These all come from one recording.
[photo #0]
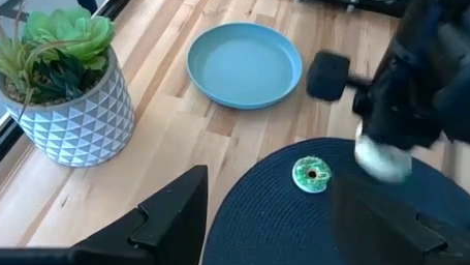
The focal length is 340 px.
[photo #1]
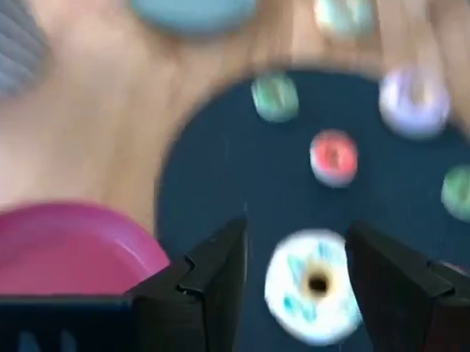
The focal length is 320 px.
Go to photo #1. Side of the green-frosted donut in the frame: right.
